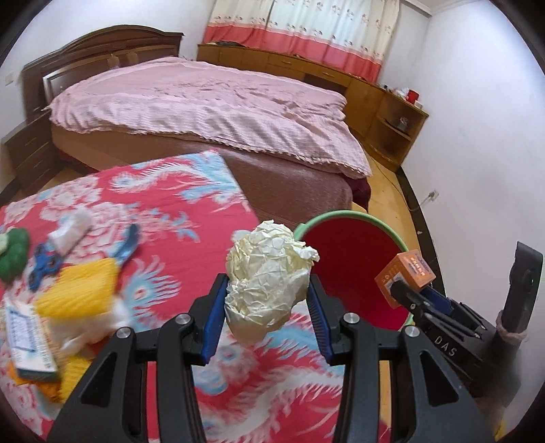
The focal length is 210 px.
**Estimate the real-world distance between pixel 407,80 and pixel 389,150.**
~1.17 m

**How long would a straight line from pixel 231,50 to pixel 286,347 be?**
~3.32 m

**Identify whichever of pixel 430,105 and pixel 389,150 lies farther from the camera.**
pixel 389,150

